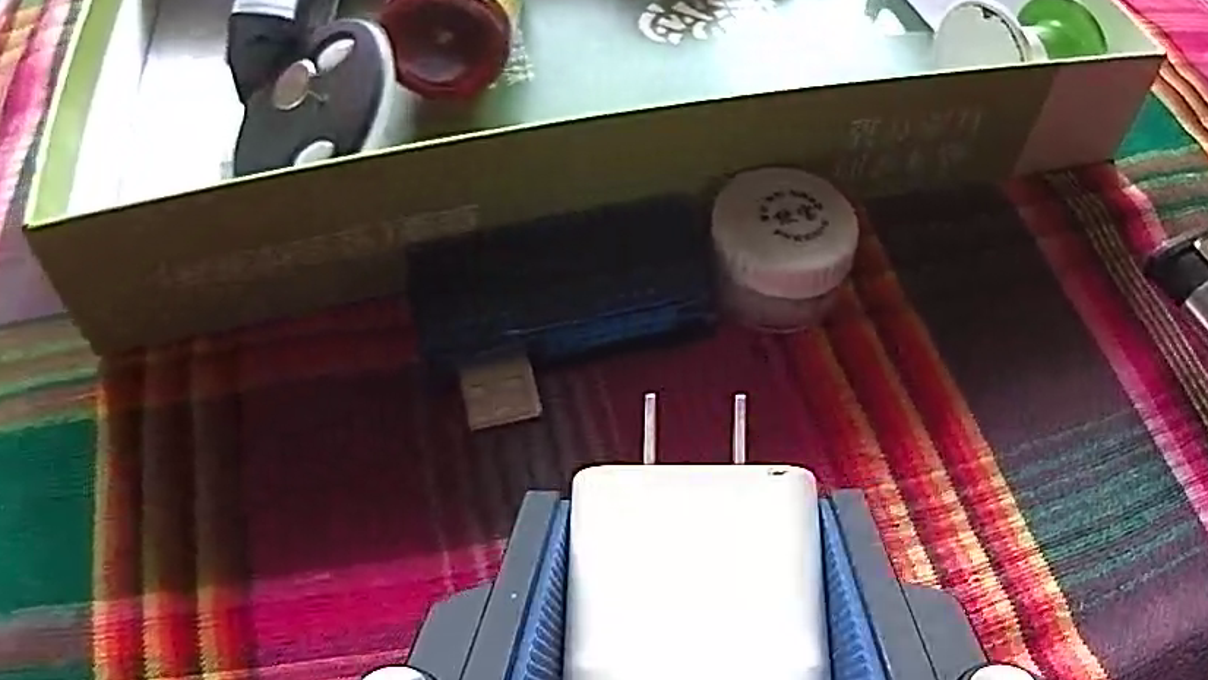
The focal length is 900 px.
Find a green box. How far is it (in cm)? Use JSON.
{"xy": [574, 170], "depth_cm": 15.5}
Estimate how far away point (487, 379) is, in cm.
14.4
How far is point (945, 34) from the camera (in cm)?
20.6
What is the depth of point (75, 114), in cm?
15.1
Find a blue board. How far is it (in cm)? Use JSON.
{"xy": [559, 294], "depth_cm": 15.3}
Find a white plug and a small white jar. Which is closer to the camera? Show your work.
White plug: at (698, 623), depth ≈ 10.0 cm
Small white jar: at (786, 243), depth ≈ 15.8 cm
Compare the depths: 10.0 < 15.8
Closer to the camera: white plug
